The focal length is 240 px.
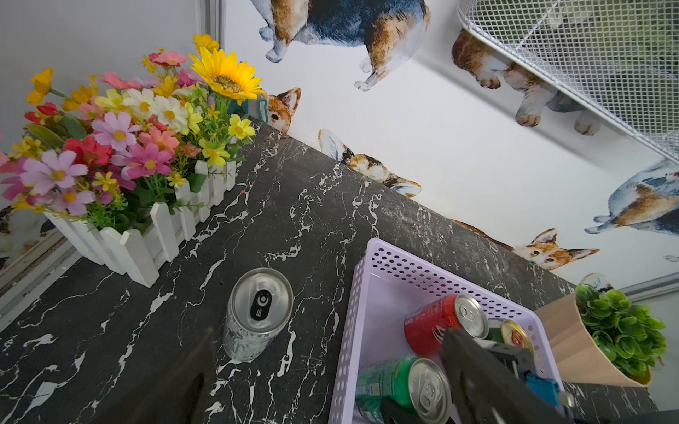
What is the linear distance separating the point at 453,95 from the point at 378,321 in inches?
16.37

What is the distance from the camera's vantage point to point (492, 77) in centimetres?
42.5

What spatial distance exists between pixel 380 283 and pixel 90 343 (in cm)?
39.1

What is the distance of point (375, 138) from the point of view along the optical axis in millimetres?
557

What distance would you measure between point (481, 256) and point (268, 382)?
1.782 ft

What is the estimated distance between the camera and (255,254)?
38.4cm

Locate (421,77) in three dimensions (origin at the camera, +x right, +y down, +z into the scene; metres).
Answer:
(0.170, -0.232, 0.454)

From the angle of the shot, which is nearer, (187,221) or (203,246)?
(187,221)

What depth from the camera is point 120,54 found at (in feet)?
1.084

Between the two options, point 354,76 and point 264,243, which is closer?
point 264,243

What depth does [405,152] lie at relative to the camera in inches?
22.00

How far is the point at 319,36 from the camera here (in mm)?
451

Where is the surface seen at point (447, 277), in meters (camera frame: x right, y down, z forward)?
(0.193, 0.112, 0.398)

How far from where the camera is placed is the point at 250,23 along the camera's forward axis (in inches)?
18.16

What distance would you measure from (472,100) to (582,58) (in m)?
0.178

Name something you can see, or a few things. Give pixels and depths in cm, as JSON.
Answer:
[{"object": "green can", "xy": [382, 381], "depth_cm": 27.3}]

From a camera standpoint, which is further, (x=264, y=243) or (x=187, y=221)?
(x=264, y=243)

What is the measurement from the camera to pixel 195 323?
30.4cm
